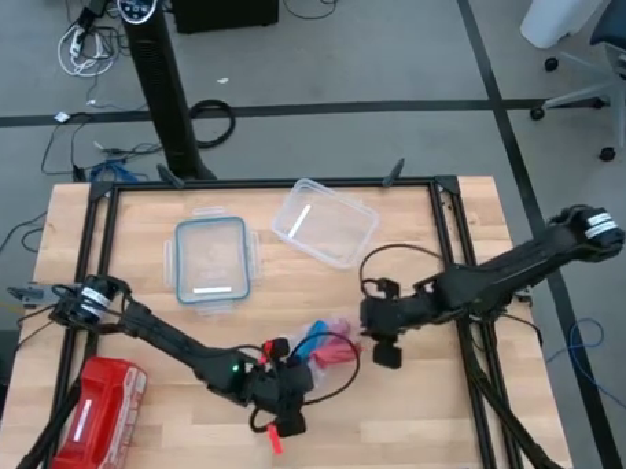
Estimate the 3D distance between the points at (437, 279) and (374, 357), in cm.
20.5
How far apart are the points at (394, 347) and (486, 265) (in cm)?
24.4
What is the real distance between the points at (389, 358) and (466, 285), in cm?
21.0
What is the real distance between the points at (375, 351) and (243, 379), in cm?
26.8
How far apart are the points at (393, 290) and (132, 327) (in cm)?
53.7
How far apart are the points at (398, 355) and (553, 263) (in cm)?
32.5
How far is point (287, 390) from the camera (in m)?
0.729
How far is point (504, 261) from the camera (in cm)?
72.5
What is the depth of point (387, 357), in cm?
85.0
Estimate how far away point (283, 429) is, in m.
0.832
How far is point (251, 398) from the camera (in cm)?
74.3
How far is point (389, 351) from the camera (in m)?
0.856
